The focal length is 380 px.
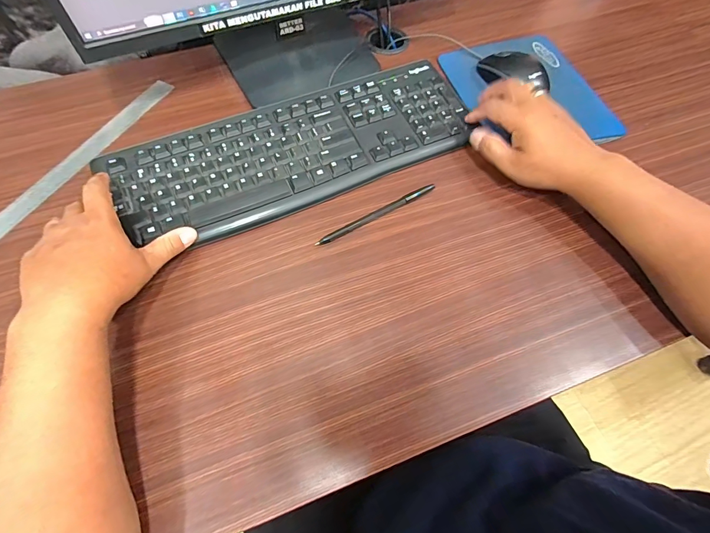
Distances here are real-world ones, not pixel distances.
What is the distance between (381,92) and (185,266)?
1.041ft

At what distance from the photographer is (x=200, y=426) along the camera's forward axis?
1.064 ft

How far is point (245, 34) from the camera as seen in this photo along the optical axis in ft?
1.82

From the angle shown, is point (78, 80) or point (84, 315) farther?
point (78, 80)

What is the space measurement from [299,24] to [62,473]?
558 mm

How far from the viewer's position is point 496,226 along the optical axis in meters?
0.42

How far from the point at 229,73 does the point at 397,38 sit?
0.26 metres

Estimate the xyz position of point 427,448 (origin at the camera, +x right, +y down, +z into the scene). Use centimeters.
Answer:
(6.1, 15.3, 31.9)

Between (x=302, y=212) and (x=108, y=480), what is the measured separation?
28.5 cm

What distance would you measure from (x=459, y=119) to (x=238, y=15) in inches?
11.39

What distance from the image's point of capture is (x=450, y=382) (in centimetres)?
33.8

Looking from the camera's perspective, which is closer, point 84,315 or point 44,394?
point 44,394

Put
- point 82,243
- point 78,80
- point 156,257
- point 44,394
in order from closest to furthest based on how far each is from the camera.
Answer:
point 44,394 → point 82,243 → point 156,257 → point 78,80

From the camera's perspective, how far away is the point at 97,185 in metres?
0.36

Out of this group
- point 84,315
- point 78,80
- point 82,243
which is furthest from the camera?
point 78,80

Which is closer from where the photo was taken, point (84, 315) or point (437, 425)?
point (84, 315)

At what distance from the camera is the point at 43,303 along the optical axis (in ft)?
0.90

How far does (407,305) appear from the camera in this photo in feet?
1.22

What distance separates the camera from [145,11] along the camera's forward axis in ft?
1.33

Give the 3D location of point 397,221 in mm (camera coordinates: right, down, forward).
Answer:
(46, -48, 412)

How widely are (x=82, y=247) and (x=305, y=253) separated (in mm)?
193

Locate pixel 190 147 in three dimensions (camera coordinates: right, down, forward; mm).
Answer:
(-188, -137, 436)

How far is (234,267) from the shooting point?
1.287 feet
